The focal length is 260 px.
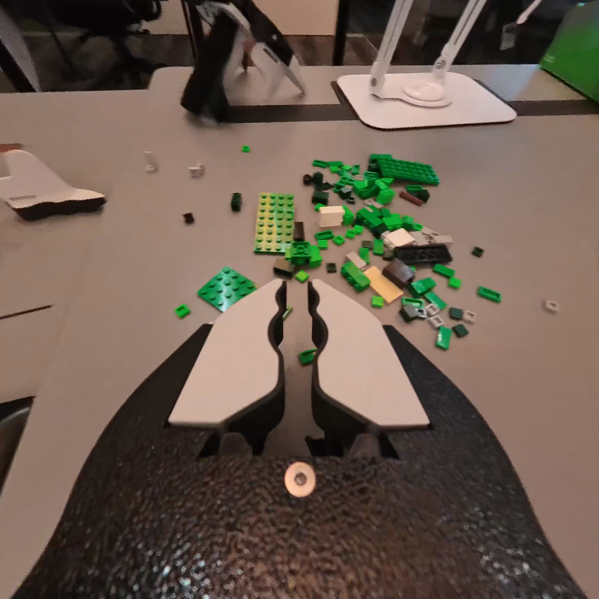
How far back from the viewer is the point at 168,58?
2.28 m

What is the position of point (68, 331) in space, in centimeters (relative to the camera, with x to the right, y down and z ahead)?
(-15.5, 2.2, 17.0)

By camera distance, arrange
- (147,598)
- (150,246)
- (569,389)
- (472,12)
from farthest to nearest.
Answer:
(472,12)
(150,246)
(569,389)
(147,598)

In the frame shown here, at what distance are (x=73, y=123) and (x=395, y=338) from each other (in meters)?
0.52

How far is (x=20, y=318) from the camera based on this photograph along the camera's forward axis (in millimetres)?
203

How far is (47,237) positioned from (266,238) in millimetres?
222

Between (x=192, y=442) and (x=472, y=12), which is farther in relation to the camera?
(x=472, y=12)

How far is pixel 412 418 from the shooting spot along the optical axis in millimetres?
65

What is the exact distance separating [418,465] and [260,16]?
420mm

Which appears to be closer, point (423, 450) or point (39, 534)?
point (423, 450)

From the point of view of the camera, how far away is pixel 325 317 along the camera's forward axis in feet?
0.33

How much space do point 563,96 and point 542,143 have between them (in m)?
0.18

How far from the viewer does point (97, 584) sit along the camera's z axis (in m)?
0.04

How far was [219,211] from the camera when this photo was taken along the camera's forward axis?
0.785 ft

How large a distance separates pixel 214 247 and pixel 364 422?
0.19 m

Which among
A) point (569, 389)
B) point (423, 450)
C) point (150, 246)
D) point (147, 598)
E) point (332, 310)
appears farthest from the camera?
point (150, 246)

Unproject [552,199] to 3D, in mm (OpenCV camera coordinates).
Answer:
(263, -103, 270)

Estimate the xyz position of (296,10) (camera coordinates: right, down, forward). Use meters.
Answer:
(-0.033, -3.000, 2.681)

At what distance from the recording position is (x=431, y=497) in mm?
47

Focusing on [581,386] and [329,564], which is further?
[581,386]

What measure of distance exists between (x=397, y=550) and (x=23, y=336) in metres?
0.28

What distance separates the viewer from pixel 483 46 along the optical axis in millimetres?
2424

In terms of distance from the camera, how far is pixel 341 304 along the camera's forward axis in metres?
0.11
